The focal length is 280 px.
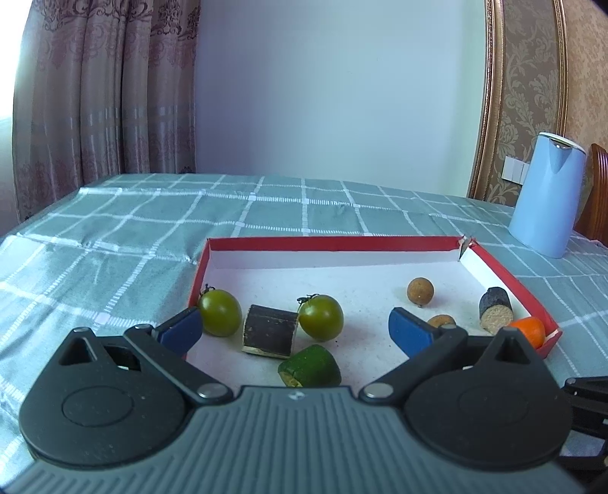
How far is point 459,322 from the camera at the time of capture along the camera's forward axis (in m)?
0.231

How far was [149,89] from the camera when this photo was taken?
0.934 m

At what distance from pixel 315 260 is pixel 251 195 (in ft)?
0.775

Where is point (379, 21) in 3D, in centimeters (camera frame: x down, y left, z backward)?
(-85.8, -32.7, -82.8)

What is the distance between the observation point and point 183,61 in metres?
1.035

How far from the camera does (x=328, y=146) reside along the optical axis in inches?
43.61

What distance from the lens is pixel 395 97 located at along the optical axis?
950mm

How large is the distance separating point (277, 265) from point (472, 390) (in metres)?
0.249

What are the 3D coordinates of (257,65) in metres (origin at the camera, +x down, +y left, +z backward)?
(-0.737, 0.163, -1.027)

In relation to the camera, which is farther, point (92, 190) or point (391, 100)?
point (391, 100)

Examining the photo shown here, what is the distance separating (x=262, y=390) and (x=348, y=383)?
13.5 centimetres

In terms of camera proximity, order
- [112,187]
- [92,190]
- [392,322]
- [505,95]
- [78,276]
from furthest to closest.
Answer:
[505,95] > [112,187] > [92,190] > [78,276] > [392,322]

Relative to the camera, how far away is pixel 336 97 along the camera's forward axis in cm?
101.3

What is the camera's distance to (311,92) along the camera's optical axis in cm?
102.8

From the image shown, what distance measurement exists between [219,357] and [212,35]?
1334 mm

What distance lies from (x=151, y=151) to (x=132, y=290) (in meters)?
1.031

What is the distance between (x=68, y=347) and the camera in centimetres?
6.6

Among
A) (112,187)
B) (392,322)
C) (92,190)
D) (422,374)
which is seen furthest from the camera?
(112,187)

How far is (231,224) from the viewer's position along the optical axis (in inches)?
15.29

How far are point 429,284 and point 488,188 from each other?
91.4 centimetres

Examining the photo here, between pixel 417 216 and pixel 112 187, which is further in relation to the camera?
pixel 112 187

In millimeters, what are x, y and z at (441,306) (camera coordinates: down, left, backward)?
(67, -146, -252)

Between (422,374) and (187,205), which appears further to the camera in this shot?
(187,205)
